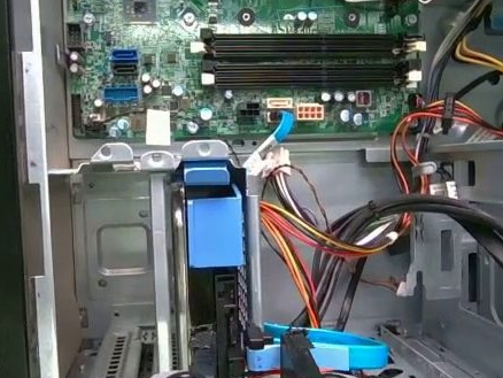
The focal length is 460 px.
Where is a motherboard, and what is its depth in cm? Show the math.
Position in the image: (207, 17)
Opposite edges: (66, 22), (418, 22)
Size in pixels = 418 − 66 = 352 px
Actual size ≈ 24.5 cm
Depth = focal length × actual size ÷ size in pixels = 460 × 24.5 ÷ 352 = 32.0 cm
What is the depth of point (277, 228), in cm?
27.3
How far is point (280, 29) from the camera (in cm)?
31.4
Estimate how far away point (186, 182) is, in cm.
17.0
